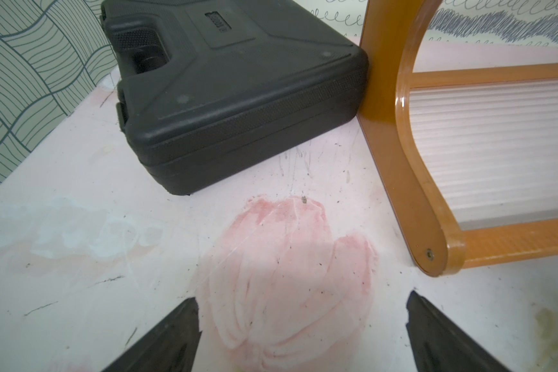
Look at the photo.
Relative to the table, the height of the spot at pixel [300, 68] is 61 mm.
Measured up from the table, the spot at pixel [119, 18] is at 61 mm.
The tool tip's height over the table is 43 mm.
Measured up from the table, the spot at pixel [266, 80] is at 61 mm.
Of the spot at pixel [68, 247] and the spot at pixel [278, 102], the spot at pixel [68, 247] is lower.
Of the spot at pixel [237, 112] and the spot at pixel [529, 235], the spot at pixel [529, 235] is lower.
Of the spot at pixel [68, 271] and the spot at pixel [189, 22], the spot at pixel [189, 22] is higher.
